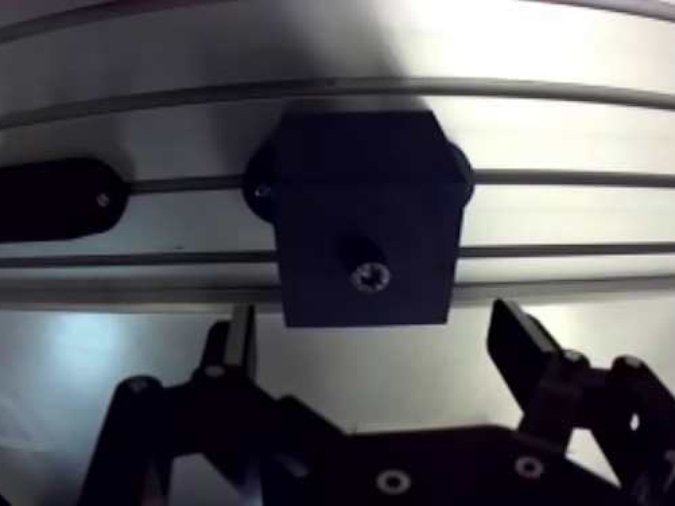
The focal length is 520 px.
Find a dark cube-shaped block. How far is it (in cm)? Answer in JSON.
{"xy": [369, 215], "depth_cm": 19.6}
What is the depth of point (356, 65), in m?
0.23
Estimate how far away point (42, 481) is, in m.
0.51
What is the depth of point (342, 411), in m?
0.38
